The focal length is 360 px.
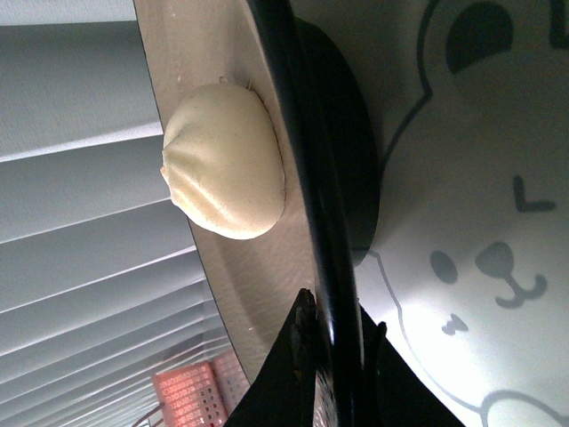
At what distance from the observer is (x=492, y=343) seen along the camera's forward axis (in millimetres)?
91

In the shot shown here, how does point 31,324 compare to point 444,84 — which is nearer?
point 444,84

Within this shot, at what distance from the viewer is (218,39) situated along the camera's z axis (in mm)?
158

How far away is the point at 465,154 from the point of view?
0.083 m

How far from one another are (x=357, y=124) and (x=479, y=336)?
0.228 ft

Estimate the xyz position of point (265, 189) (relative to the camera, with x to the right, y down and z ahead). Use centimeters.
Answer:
(-0.7, -1.0, 13.1)

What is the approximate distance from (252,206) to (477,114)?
0.078 m

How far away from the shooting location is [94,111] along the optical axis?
0.287 m

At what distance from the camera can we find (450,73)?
0.080 meters

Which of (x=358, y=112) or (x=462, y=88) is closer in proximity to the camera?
(x=462, y=88)

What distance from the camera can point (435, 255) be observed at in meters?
0.102

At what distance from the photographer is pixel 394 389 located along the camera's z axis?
6.4 cm

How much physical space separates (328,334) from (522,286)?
0.153 ft

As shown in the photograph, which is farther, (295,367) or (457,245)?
(457,245)

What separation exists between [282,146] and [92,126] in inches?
8.98

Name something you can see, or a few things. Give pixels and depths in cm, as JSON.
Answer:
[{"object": "plate", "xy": [302, 178], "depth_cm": 5.7}, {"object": "bun", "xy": [227, 160], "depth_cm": 12.4}]

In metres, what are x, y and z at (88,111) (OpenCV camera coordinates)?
(-0.160, -0.086, 0.286)

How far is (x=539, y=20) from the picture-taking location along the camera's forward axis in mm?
61
